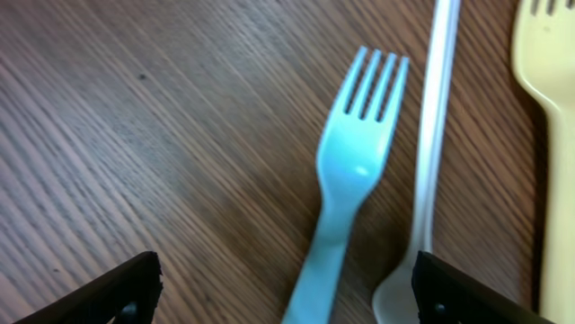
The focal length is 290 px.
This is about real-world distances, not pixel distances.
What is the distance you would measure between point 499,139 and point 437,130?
2.6cm

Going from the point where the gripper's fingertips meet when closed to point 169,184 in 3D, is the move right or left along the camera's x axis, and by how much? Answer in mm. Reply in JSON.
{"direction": "left", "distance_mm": 49}

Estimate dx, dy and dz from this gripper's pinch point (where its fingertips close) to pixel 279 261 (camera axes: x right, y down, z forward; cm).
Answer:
(-0.3, 0.8, 2.9)

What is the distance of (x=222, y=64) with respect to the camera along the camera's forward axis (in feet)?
0.380

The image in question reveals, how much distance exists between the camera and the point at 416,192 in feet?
0.385

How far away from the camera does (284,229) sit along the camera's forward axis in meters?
0.122

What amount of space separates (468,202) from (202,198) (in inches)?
4.30

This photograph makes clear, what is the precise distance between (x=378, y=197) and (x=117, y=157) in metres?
0.111

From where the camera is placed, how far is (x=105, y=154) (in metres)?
0.123

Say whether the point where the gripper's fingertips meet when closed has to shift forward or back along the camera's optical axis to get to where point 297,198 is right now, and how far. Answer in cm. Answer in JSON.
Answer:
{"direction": "forward", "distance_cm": 2.5}

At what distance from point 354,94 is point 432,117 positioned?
0.103 ft

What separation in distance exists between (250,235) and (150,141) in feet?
0.187

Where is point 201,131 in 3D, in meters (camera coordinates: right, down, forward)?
(-0.035, -0.013, 0.119)

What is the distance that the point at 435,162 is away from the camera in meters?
0.115

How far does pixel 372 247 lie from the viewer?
0.121 meters

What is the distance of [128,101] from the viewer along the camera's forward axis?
11.9 centimetres

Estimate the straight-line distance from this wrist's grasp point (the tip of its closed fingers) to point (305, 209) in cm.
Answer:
3.1

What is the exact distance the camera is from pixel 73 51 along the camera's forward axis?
0.389 feet

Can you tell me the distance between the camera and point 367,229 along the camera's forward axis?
12.1cm

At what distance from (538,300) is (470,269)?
0.102 ft

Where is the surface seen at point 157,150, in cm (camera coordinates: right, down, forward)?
(-5.4, -0.5, 12.1)

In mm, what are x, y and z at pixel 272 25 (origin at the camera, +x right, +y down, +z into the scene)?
(-6, -53, 113)
